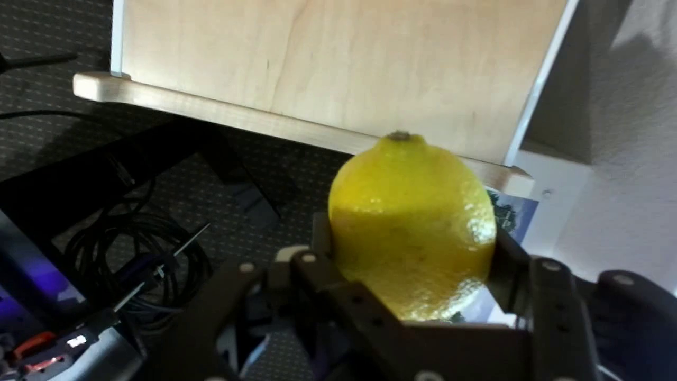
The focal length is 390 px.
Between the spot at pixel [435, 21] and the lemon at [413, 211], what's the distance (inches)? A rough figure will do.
Best guess: 9in.

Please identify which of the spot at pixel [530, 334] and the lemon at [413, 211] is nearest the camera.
Going with the spot at pixel [530, 334].

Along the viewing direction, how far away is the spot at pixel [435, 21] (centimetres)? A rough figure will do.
Depth: 31cm.

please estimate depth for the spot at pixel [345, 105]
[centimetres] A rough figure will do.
It's about 33cm away.

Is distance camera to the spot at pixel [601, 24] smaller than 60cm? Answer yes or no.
yes

